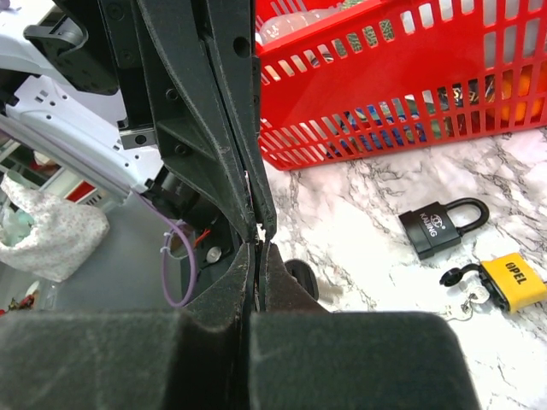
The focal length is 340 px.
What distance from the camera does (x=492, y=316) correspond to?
316 millimetres

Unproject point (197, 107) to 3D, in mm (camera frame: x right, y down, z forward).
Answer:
(-31, -40, 135)

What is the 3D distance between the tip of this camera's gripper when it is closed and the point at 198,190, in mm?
48

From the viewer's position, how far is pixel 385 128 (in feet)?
1.401

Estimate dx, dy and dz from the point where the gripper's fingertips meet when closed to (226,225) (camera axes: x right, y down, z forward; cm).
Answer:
(-7.8, 1.3, 42.7)

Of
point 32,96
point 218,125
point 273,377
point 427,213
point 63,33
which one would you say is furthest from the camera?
point 32,96

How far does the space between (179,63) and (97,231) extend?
75.0 centimetres

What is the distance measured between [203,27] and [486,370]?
35.0cm

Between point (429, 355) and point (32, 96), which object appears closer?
point (429, 355)

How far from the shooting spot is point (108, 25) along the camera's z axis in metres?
0.142

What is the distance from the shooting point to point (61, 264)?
74.5 cm

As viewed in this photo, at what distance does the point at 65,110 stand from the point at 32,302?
1.887 meters

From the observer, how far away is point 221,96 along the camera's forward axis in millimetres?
141

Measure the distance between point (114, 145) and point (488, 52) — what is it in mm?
457

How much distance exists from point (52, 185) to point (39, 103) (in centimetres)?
194.1

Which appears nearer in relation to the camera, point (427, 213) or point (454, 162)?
point (427, 213)

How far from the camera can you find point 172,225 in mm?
578

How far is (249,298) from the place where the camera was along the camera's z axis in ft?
0.286

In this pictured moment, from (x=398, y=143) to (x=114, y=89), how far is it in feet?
1.144

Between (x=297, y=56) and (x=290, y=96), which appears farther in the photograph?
(x=290, y=96)

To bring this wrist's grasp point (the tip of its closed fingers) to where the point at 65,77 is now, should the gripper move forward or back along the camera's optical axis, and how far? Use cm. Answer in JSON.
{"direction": "forward", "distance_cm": 12.5}

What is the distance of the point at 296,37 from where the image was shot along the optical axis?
0.319 m

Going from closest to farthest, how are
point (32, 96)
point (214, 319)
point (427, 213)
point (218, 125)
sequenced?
point (214, 319) < point (218, 125) < point (427, 213) < point (32, 96)

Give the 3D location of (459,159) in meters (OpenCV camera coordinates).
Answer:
(0.232, -0.060, 0.420)

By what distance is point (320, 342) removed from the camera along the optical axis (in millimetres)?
32

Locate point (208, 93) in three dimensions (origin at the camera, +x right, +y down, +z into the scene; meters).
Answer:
(-0.028, -0.046, 0.136)

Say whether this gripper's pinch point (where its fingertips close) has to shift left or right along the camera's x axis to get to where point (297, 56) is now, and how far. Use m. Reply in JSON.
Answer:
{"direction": "right", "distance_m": 0.030}
